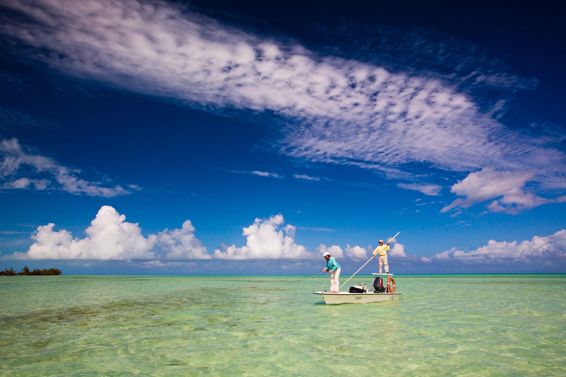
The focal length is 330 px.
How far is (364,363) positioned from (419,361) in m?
1.93

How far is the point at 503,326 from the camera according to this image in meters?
16.9

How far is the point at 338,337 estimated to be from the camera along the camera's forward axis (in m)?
14.6

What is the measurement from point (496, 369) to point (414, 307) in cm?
1508

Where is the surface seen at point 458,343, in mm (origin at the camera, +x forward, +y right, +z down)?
(13430, 7226, 6388)

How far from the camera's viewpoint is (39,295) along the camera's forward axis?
38.3 metres

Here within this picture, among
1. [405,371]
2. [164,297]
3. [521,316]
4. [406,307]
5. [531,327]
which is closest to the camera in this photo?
[405,371]

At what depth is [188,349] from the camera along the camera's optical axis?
13.1 m

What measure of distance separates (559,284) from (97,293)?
80.5 metres

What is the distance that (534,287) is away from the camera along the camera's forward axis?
50062mm

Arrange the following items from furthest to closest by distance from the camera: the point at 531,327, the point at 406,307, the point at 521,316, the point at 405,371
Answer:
the point at 406,307, the point at 521,316, the point at 531,327, the point at 405,371

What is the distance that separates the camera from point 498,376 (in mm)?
9703

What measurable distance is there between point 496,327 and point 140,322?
1952 cm

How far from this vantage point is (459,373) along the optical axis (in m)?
10.0

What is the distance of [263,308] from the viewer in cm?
2634

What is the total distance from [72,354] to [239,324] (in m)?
8.51

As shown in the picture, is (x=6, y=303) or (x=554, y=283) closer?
(x=6, y=303)

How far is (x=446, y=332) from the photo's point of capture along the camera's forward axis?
15.5m

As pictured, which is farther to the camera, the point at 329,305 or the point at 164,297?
the point at 164,297

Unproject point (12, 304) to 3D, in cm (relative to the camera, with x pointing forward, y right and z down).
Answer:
(2884, -2392, 1022)

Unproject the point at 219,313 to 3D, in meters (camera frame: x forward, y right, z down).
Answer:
(22.89, -4.46, 8.80)

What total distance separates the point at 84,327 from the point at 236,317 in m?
8.53

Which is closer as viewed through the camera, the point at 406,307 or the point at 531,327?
the point at 531,327
